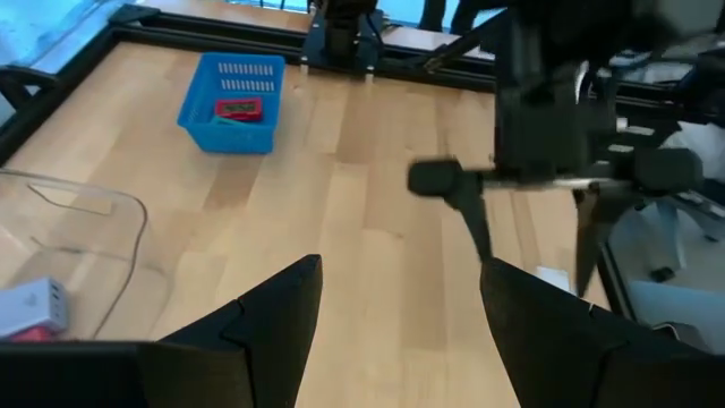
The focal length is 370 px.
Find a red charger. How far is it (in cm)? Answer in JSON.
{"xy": [238, 109], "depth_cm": 50.6}
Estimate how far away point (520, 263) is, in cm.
42.3
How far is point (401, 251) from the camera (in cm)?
41.7
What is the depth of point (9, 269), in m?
0.356
